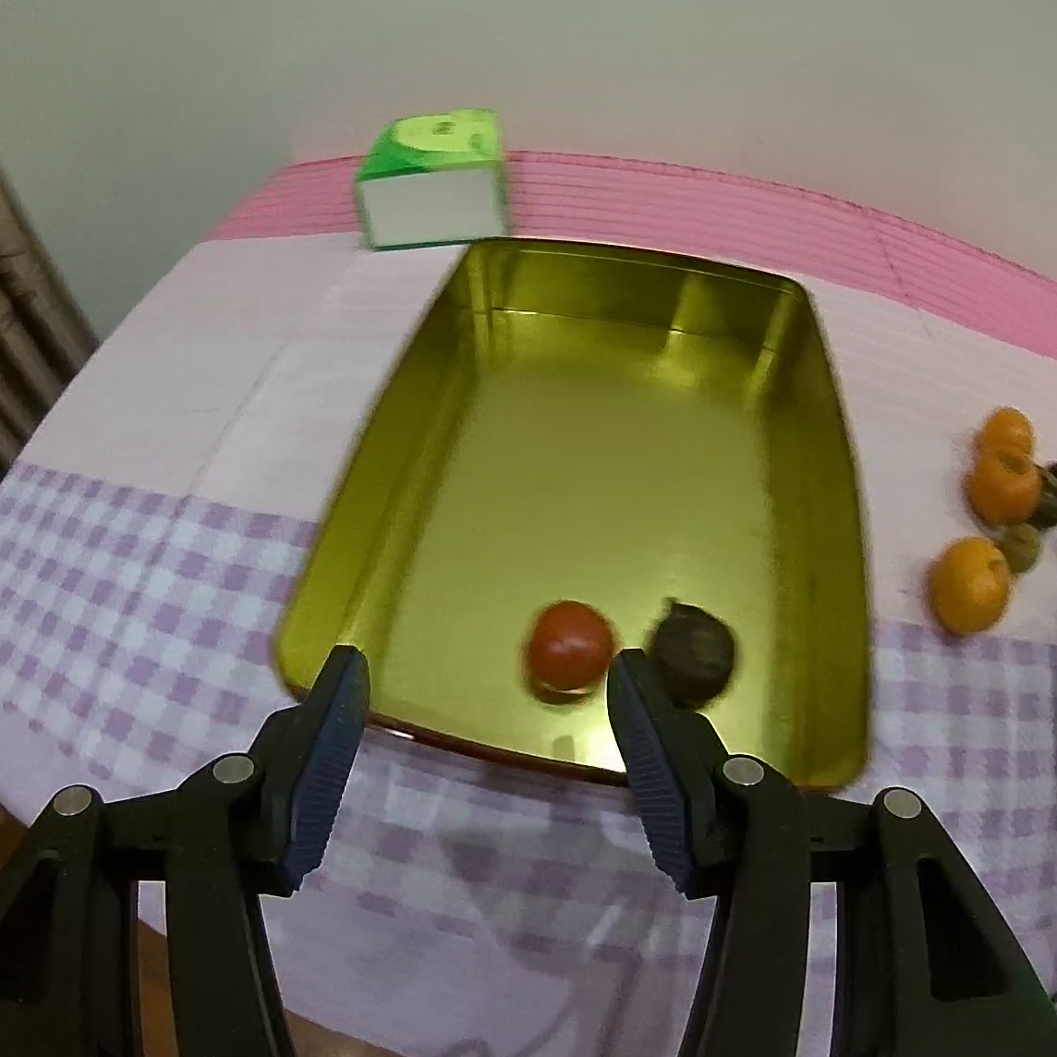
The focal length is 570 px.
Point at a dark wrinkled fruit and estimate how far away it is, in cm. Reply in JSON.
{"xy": [690, 646], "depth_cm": 17.1}
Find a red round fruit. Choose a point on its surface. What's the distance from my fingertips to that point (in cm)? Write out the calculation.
Where the fingertips would meet: at (484, 659), depth ≈ 13.1 cm
Red round fruit: at (572, 646), depth ≈ 17.3 cm
Forward = object depth - fingertip depth = 17.3 - 13.1 = 4.2 cm
Right of the fingertips ≈ 2.7 cm
Down from the fingertips ≈ 0.7 cm
Distance = sqrt(forward^2 + right^2 + down^2) = sqrt(4.2^2 + 2.7^2 + 0.7^2) = 5.0 cm
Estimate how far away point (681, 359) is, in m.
0.276
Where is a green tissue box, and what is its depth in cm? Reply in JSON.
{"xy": [433, 183], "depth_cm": 32.2}
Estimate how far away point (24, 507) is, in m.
0.265
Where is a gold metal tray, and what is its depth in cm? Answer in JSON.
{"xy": [613, 430], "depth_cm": 25.4}
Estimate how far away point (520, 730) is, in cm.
18.4
